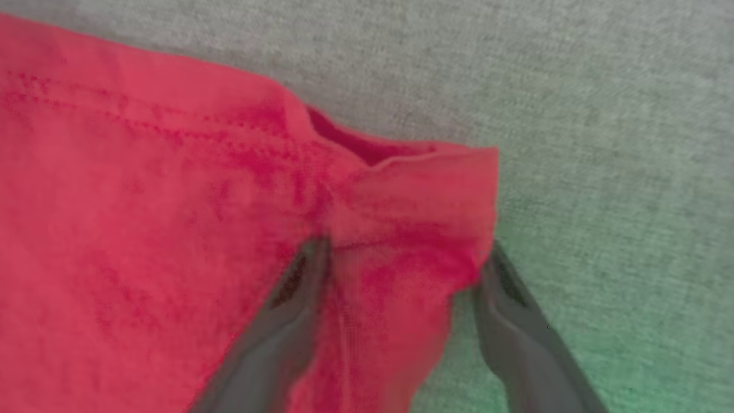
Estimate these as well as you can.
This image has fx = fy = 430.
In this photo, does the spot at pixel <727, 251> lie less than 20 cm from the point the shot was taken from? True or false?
True
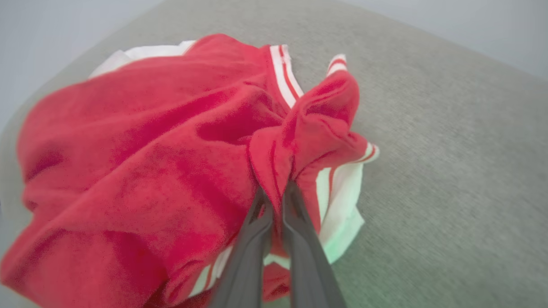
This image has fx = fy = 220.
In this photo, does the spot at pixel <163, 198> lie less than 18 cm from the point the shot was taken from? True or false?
True
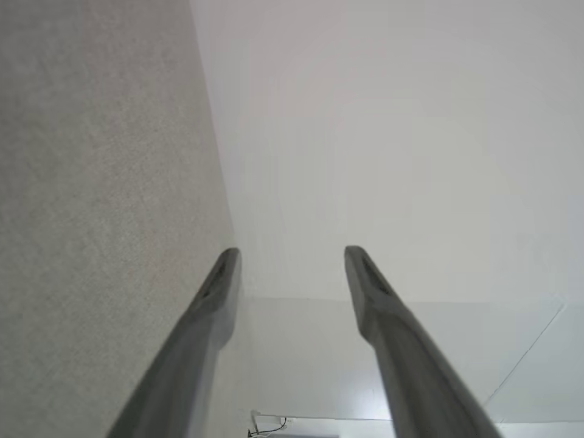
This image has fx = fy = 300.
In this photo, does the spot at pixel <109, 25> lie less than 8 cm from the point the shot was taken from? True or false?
False
